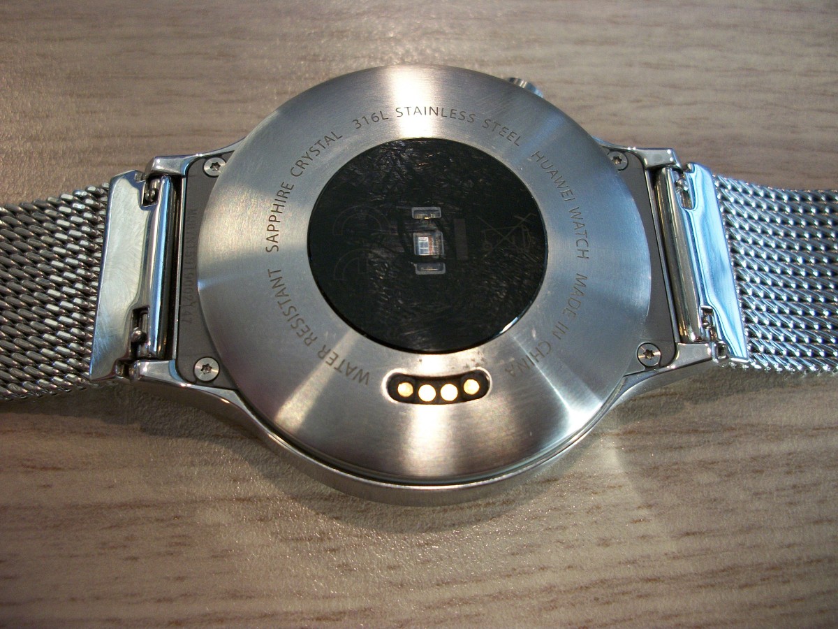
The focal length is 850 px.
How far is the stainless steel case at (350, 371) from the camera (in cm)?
7.8
